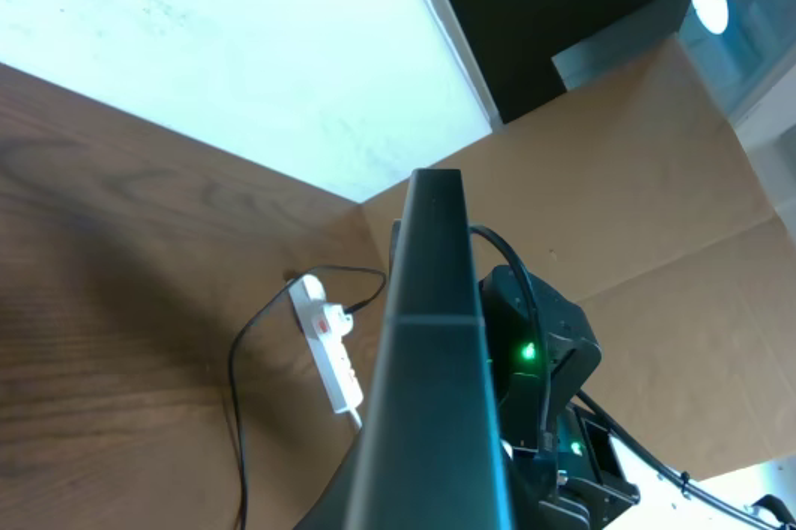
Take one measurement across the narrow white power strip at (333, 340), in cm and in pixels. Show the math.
Physical size ~ 20.8 cm
Opposite edges: (308, 274), (359, 405)
Size in the image = sqrt((359 - 308)**2 + (405 - 274)**2) = 141 px
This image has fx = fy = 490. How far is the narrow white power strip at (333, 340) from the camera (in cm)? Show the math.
Distance from the camera = focal length * physical size / size in the image = 490 * 20.8 / 141 = 72.3 cm
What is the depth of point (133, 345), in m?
0.433
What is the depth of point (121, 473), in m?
0.375
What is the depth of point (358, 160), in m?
0.950
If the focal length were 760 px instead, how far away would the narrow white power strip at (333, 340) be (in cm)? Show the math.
Distance from the camera = focal length * physical size / size in the image = 760 * 20.8 / 141 = 112.1 cm
